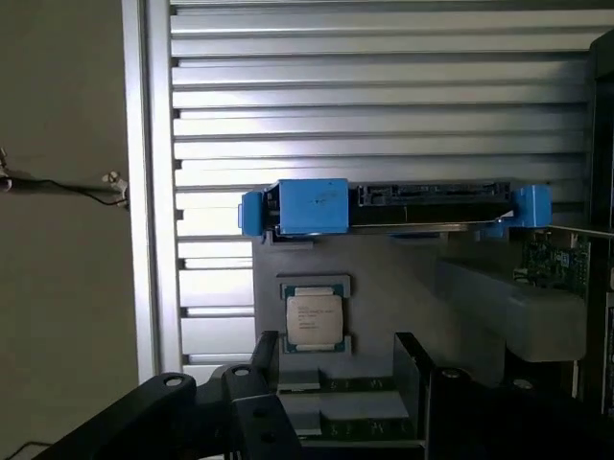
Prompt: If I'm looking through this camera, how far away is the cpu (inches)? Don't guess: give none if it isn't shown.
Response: ~10.9 inches.

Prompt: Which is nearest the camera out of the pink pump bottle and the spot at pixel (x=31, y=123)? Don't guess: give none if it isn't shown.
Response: none

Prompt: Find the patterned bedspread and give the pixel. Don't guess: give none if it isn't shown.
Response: none

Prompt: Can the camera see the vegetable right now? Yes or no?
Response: No.

